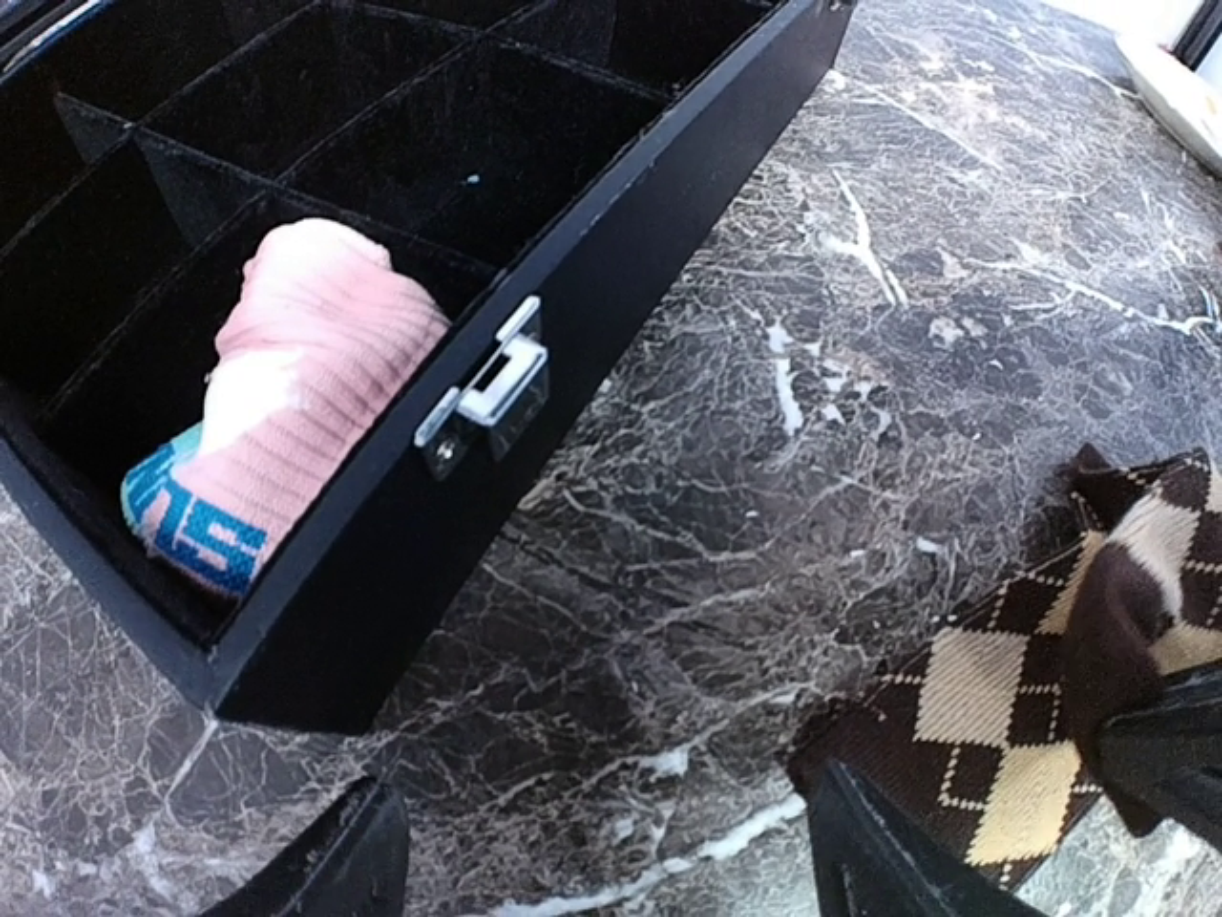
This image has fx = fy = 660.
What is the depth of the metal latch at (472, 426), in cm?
10.3
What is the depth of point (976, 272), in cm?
22.1
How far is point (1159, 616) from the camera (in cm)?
10.0
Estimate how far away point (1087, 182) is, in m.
0.266
